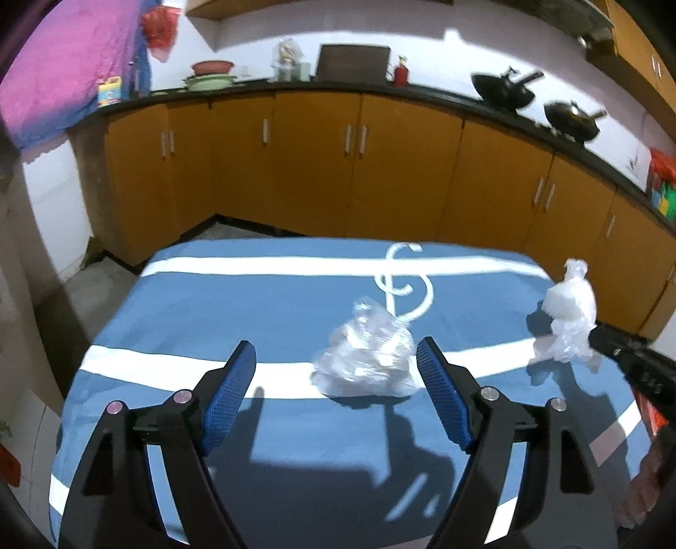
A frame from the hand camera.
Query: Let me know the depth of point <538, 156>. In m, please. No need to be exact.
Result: It's 0.67 m away.
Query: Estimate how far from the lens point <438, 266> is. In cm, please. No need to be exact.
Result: It's about 30 cm away.
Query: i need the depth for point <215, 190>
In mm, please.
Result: Point <215, 190> sits about 1253 mm away.
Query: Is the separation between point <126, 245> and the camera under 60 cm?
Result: no
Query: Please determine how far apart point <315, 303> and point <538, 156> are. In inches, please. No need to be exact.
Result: It comes to 39 in.
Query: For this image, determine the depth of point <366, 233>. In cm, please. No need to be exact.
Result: That's 111 cm.
